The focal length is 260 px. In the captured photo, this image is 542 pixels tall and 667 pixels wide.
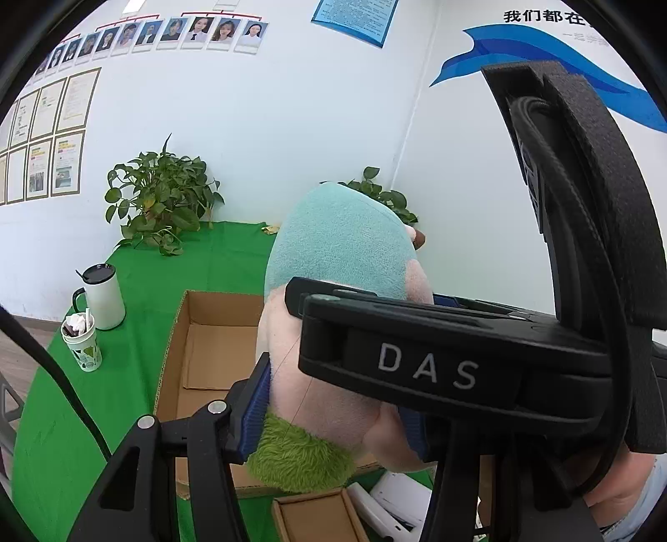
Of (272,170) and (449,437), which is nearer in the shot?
(449,437)

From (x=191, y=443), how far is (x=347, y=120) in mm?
1276

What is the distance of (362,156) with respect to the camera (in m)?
1.141

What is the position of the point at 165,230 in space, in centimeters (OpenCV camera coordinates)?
(-58.1, -20.2, 73.7)

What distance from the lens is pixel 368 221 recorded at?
133mm

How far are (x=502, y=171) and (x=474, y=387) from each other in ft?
3.070

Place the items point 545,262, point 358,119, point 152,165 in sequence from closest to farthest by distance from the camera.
point 545,262 → point 152,165 → point 358,119

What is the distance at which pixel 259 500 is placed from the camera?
0.230 m

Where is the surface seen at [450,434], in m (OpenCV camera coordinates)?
(0.038, 0.047, 0.067)

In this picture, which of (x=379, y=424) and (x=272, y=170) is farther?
(x=272, y=170)

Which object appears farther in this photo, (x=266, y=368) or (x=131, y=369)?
(x=131, y=369)

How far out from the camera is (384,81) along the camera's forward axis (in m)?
0.940

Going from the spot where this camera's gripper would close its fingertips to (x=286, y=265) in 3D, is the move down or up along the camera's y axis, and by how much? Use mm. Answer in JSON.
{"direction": "up", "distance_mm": 47}

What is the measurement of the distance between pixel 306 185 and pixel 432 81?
34.32 inches

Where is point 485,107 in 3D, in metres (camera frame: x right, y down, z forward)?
(0.596, -0.712, 0.681)

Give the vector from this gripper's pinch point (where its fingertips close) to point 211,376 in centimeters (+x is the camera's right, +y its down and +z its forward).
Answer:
(-20.3, 11.2, 24.9)

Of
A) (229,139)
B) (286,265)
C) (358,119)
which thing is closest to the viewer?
(286,265)

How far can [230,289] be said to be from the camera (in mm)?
641

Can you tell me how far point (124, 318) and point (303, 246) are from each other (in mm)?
535

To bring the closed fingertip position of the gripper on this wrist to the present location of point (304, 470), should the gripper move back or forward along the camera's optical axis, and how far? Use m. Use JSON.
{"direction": "back", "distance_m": 0.043}

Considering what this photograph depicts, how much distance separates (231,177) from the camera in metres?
1.004

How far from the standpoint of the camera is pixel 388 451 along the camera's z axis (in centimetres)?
9.1

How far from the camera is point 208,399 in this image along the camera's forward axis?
1.116 ft

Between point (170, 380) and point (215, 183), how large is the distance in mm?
935

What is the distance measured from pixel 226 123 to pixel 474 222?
107.5 centimetres

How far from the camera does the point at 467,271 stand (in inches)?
32.82

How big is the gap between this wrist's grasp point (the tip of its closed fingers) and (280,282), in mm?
47
